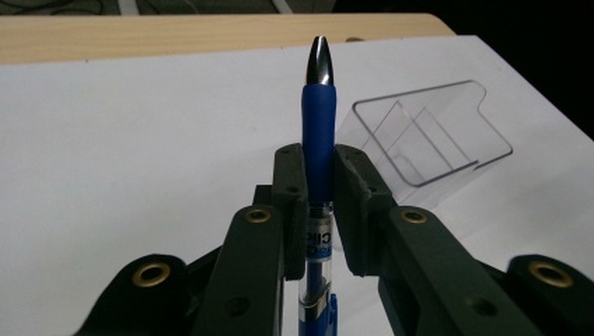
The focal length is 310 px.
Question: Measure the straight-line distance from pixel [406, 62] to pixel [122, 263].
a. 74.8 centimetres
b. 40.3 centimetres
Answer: b

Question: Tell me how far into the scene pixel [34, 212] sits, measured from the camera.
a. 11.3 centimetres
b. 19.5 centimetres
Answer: b

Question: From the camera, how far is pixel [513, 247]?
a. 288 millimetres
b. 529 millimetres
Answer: a

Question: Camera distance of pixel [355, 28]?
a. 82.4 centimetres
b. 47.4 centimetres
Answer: b

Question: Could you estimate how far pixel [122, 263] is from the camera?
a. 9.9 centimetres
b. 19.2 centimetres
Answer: b

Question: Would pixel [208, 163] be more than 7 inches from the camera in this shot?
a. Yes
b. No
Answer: a

